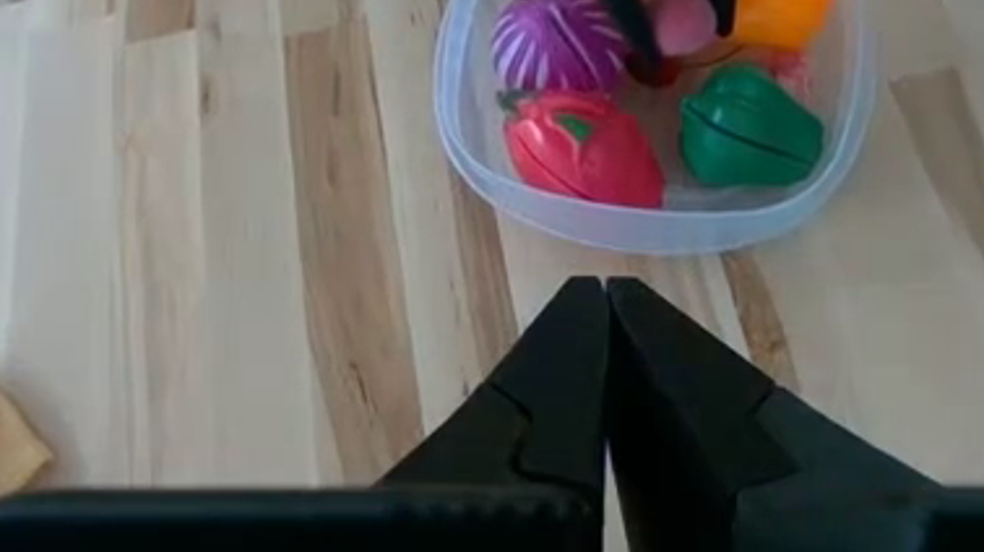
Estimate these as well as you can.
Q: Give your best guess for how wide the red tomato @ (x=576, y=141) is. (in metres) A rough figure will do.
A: 0.04 metres
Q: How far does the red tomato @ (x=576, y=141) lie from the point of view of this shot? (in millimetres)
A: 332 millimetres
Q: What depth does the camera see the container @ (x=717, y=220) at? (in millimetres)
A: 334 millimetres
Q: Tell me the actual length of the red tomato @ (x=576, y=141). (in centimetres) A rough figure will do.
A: 6 centimetres
